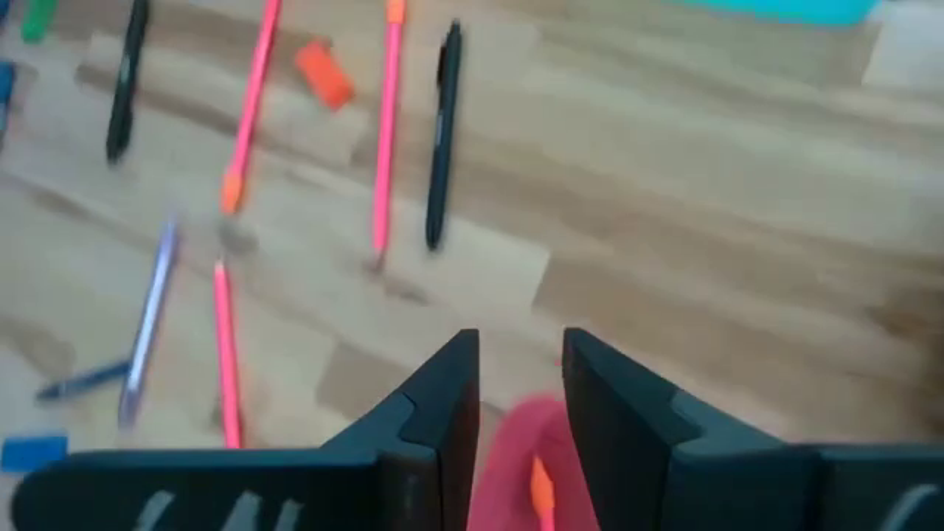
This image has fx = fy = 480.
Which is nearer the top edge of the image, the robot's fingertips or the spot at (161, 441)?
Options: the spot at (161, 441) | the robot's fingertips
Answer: the robot's fingertips
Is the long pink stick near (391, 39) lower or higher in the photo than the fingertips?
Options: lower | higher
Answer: higher
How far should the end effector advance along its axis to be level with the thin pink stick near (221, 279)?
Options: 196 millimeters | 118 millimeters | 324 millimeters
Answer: 196 millimeters
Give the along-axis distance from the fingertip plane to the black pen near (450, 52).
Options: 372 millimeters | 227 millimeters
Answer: 227 millimeters
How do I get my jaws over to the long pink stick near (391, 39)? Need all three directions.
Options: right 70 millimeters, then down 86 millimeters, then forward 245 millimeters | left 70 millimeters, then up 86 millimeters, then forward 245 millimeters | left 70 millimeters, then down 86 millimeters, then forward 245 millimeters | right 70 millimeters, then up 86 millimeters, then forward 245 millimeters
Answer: left 70 millimeters, then up 86 millimeters, then forward 245 millimeters
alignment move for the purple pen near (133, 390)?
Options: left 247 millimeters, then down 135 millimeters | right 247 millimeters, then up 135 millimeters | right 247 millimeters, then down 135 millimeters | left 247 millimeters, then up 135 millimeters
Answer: left 247 millimeters, then down 135 millimeters
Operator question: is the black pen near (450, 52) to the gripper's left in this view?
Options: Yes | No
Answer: Yes
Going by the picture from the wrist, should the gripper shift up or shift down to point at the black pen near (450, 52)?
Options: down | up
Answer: up
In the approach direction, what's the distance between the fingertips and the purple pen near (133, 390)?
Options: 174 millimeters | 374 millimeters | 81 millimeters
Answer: 174 millimeters
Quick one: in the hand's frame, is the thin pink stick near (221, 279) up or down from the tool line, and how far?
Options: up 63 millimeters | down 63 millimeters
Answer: down 63 millimeters
